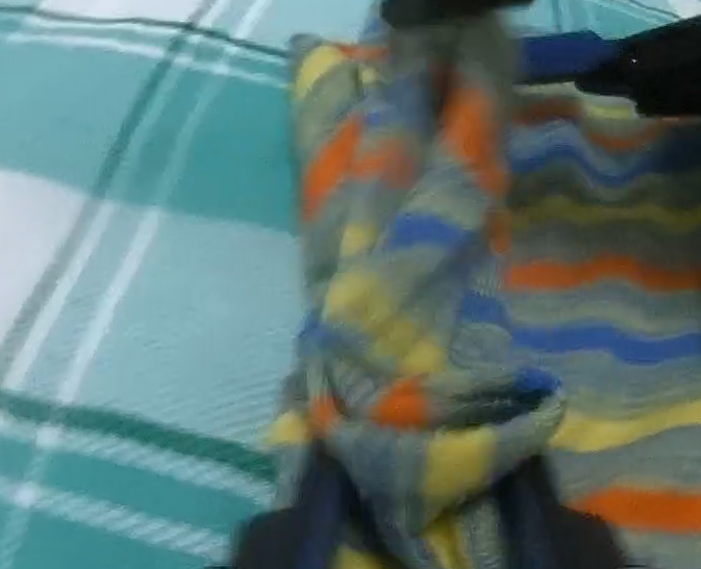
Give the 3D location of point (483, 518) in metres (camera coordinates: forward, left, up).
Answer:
(0.119, -0.026, -0.046)

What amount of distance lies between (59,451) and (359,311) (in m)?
0.08

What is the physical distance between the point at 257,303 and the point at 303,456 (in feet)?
0.18

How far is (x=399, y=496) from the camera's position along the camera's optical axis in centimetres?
11.5

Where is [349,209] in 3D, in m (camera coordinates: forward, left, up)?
(0.169, 0.000, 0.020)

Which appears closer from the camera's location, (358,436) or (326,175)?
(358,436)

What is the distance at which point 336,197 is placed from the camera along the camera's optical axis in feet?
0.58

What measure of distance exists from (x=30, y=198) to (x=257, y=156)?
77 millimetres

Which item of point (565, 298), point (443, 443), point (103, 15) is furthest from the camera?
point (103, 15)

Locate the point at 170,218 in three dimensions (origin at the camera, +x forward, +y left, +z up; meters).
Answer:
(0.189, 0.055, 0.020)

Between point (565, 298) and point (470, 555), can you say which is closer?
point (470, 555)

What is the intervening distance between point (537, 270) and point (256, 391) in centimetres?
8.2

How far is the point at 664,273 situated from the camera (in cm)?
17.1

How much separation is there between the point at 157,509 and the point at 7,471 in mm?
38

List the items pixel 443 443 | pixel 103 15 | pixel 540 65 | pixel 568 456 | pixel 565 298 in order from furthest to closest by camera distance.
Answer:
pixel 103 15
pixel 540 65
pixel 565 298
pixel 568 456
pixel 443 443

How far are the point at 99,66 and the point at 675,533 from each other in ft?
0.82

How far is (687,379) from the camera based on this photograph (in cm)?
15.0

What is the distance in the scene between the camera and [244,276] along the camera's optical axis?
17.9 centimetres

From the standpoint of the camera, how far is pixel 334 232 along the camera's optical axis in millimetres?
171

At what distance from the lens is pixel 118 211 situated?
187 mm

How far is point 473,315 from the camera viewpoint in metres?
0.15

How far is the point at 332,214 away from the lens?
17.6cm

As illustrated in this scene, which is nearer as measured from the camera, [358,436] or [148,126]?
[358,436]
